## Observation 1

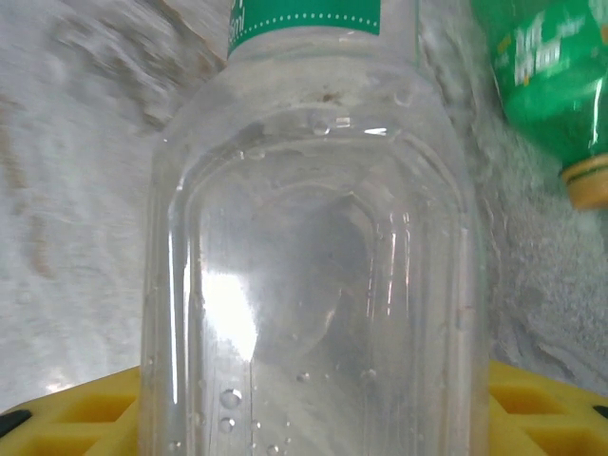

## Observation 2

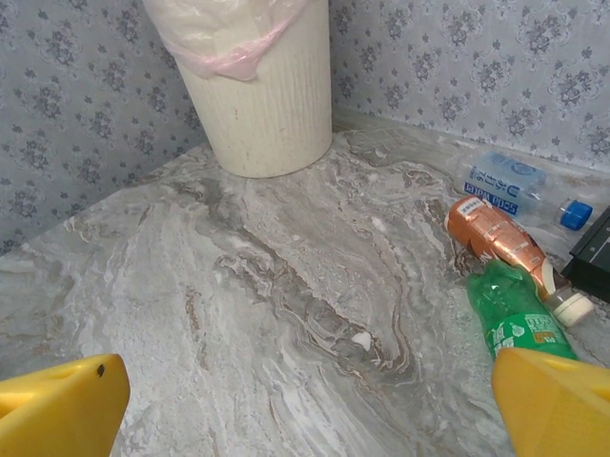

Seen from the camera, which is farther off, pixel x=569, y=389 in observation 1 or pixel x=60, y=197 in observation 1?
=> Pixel x=60, y=197 in observation 1.
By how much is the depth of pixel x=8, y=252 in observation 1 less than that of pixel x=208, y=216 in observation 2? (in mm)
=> 384 mm.
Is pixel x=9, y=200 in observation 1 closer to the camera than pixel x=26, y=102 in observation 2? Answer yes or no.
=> Yes.
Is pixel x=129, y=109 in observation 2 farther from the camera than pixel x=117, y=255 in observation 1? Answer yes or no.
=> Yes.
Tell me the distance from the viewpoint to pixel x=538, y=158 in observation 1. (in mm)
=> Around 214 mm.
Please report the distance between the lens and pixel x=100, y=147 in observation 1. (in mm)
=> Around 207 mm.
